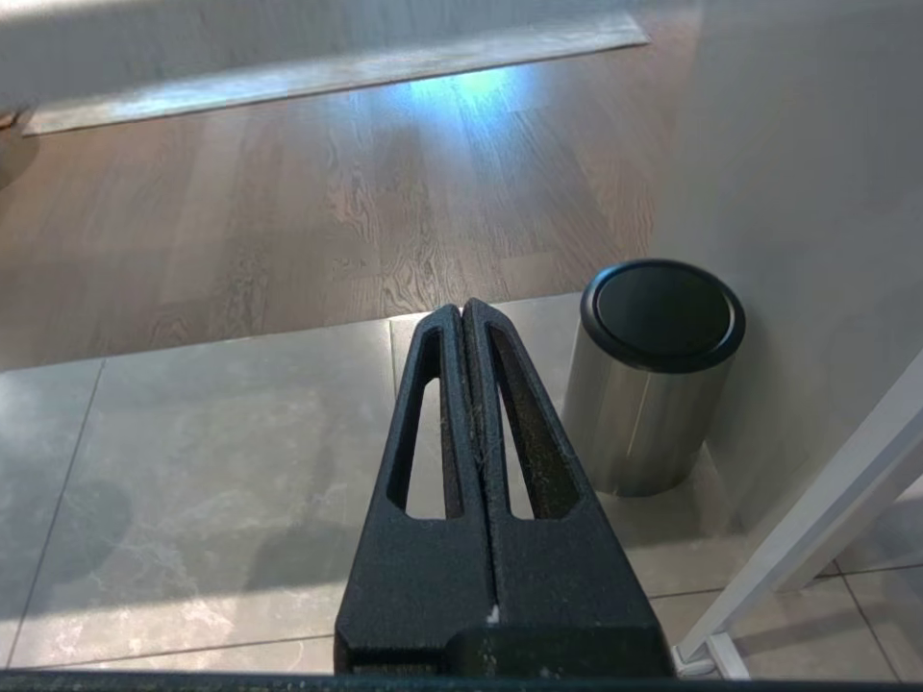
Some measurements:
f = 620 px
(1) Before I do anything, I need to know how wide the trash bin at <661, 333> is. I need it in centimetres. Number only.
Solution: 18.8
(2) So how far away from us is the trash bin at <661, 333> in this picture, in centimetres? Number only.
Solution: 76.7
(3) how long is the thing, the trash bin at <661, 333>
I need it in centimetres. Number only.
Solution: 35.7
